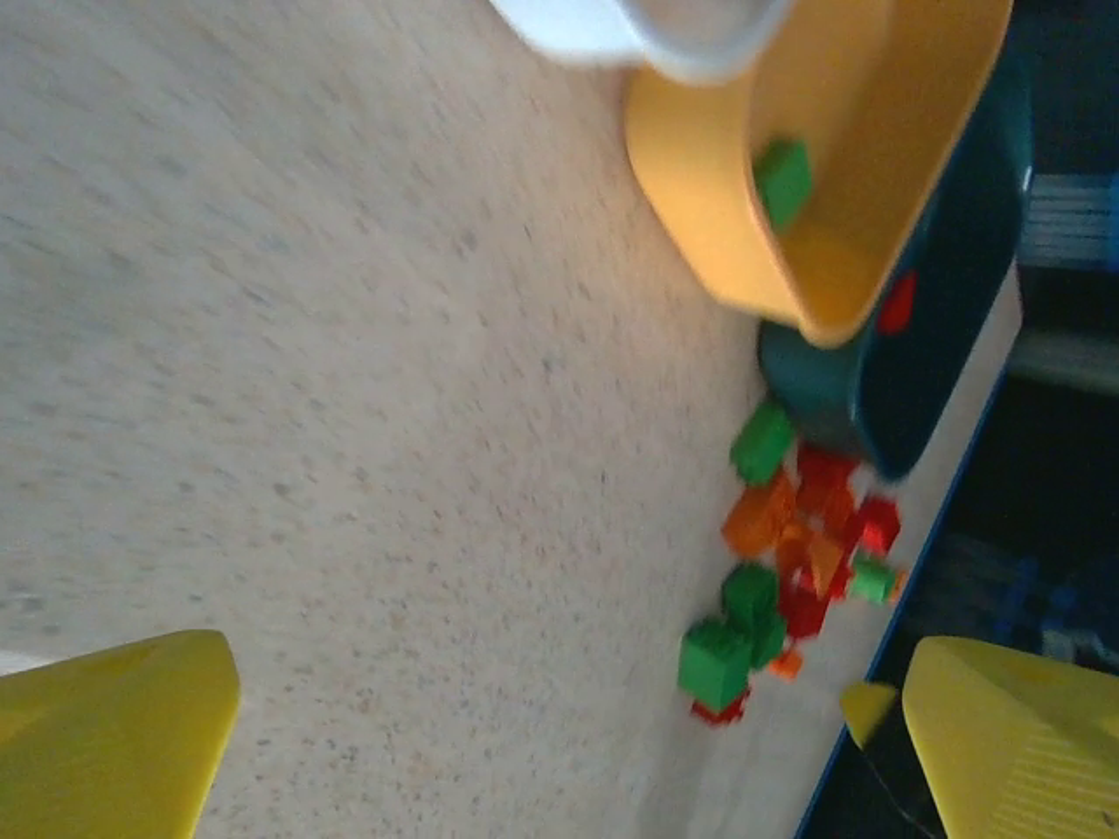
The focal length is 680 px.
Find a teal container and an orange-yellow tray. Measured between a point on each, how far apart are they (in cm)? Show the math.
Teal container: pixel (876, 402), depth ≈ 46.4 cm
Orange-yellow tray: pixel (876, 83), depth ≈ 37.4 cm
Gap across the image ≈ 18.0 cm
Depth gap = 46.4 - 37.4 = 9.0 cm
Straight-line distance = sqrt(gap across the image^2 + depth gap^2) = sqrt(18.0^2 + 9.0^2) = 20.1 cm
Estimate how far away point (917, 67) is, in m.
0.369
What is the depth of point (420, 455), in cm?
24.8
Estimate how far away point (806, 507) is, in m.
0.470
